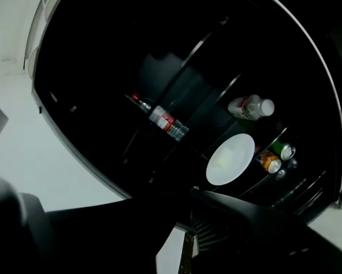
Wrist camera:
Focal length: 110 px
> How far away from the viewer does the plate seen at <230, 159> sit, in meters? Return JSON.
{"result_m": 0.235}
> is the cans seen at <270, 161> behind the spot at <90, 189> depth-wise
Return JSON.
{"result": false}
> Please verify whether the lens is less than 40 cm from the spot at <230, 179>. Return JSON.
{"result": true}
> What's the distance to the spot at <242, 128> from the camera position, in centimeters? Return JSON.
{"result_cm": 35.3}
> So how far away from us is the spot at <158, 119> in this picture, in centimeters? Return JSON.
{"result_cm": 38.2}
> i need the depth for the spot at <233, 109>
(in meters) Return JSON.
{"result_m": 0.311}
